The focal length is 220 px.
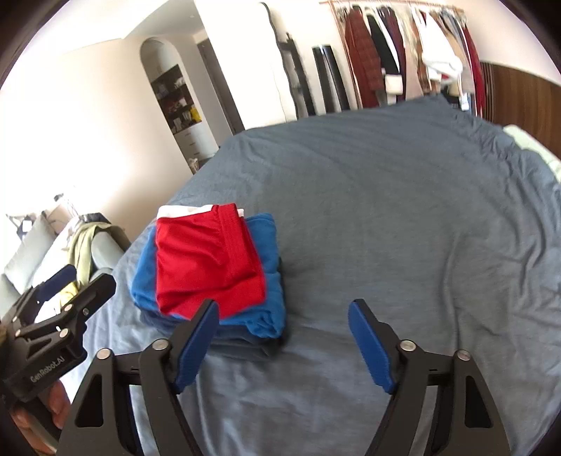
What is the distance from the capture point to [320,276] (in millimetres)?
371

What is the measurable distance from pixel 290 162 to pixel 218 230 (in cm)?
53.8

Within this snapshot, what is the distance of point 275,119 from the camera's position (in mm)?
1641

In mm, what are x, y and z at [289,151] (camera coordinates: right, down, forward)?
(21, -374, 841)

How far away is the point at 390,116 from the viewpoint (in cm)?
88.9

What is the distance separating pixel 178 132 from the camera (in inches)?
121.62

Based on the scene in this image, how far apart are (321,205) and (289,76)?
4.716 feet

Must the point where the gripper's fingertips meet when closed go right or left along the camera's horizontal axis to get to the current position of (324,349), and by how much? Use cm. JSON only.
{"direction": "right", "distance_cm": 5.7}

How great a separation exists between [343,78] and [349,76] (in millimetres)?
49

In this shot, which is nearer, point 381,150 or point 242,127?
point 381,150

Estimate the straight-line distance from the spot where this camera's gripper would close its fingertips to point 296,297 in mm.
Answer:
236

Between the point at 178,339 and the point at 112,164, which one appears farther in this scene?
the point at 112,164

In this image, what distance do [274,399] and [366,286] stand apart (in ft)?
0.740

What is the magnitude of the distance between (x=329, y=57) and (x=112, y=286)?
1.712 m

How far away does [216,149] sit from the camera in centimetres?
309.4

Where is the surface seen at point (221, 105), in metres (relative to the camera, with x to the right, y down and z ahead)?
(-1.020, -2.208, 2.903)

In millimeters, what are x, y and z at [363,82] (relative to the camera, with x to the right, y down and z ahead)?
(499, -998, 1021)

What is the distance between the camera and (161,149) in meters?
2.022

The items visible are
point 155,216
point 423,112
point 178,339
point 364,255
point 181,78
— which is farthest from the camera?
point 181,78

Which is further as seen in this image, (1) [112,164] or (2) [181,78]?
(2) [181,78]

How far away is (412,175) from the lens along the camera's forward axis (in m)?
0.501

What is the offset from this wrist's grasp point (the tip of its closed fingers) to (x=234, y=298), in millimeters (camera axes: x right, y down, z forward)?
(-59, 29, 111)

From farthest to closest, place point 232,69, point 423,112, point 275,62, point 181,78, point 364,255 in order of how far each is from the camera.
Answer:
point 181,78 > point 232,69 > point 275,62 > point 423,112 > point 364,255

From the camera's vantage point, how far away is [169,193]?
223.1cm

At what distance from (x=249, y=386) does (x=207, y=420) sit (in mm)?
90

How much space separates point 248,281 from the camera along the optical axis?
10.17 inches

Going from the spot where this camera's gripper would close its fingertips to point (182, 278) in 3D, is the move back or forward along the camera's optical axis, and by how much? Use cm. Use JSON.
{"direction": "forward", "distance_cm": 12.8}
